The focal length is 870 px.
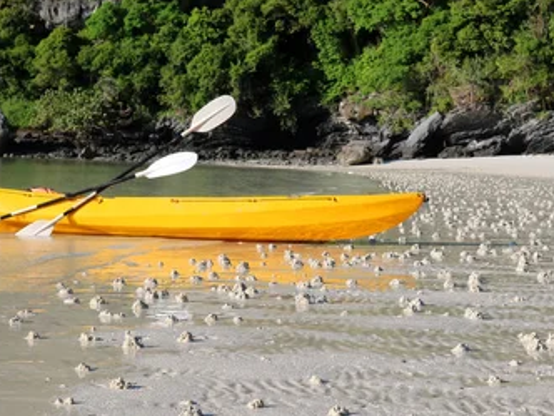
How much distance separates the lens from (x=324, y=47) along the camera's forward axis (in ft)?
146

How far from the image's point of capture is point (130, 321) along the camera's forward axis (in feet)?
20.7

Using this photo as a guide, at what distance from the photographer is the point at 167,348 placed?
5.50 m

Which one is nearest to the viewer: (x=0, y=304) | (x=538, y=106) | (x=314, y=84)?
(x=0, y=304)

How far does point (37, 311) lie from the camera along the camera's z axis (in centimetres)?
667

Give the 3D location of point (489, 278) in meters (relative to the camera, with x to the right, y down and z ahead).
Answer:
(1.96, 0.65, 8.02)

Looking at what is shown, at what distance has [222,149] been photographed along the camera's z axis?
1668 inches

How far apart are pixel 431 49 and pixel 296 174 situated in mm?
13651

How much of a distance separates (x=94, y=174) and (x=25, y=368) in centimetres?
2449

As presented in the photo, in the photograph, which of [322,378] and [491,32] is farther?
[491,32]

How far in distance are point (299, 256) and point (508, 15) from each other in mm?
33065

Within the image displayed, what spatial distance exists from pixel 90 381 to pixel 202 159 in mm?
36705

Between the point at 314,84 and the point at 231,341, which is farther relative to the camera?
the point at 314,84

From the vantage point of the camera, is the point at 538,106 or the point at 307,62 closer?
the point at 538,106

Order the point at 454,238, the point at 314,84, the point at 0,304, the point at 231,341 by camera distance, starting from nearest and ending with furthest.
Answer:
the point at 231,341
the point at 0,304
the point at 454,238
the point at 314,84

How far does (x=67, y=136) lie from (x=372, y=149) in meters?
16.1

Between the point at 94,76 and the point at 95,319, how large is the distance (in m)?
42.4

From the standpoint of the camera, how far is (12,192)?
12182mm

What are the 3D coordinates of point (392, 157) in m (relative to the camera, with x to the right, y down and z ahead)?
(5.24, -2.26, 39.15)

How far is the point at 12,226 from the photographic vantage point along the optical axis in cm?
1200

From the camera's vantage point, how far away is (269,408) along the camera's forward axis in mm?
4273

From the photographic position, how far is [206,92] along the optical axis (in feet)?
140

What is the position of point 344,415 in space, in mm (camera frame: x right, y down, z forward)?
(320, 976, 4153)
